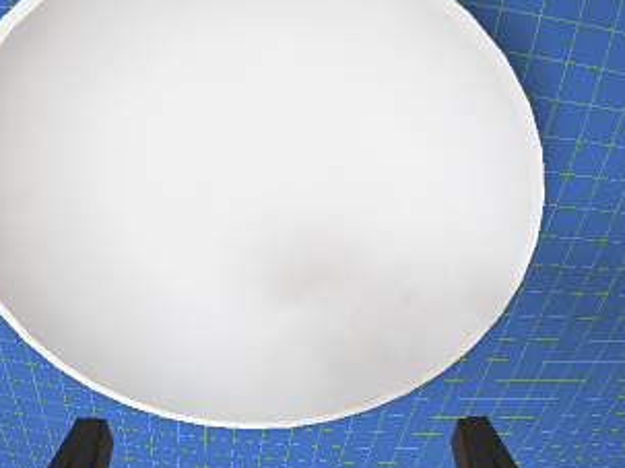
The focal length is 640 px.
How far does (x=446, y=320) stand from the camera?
6.84 inches

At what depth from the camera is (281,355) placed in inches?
7.57

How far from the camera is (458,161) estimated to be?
0.15 m

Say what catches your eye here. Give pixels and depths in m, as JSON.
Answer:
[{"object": "bowl", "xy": [244, 174], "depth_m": 0.166}]

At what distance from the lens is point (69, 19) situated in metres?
0.12

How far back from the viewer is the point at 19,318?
16.1 cm

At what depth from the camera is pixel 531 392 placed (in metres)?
0.23

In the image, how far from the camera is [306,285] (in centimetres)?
18.9

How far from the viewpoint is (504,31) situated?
14.9 cm
